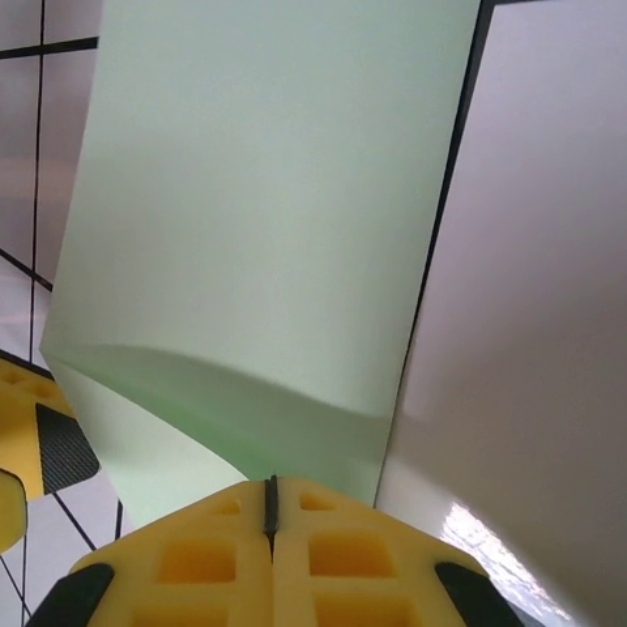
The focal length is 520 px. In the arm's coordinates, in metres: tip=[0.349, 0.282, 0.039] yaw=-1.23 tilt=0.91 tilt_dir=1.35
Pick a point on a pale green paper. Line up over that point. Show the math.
Pale green paper: at (282, 352)
Spot straight below the gripper: (358, 476)
Gap right in the image ≈ -0.017 m
Gap up in the image ≈ 0.026 m
Image right, in the arm's axes = (cos(yaw), sin(yaw)) = (cos(-1.23), sin(-1.23)) = (0.334, -0.942)
Image up, in the arm's axes = (-sin(yaw), cos(yaw)) = (0.942, 0.334)
Move = gap right * image right + gap up * image up = -0.017 * (0.334, -0.942) + 0.026 * (0.942, 0.334) = (0.019, 0.025) m
Goal = tip + move = (0.349, 0.282) + (0.019, 0.025) = (0.368, 0.307) m
Distance to move = sqrt(0.019^2 + 0.025^2) = 0.031 m
Already lined up (within 0.02 m)? 0.031 >= 0.02, so no
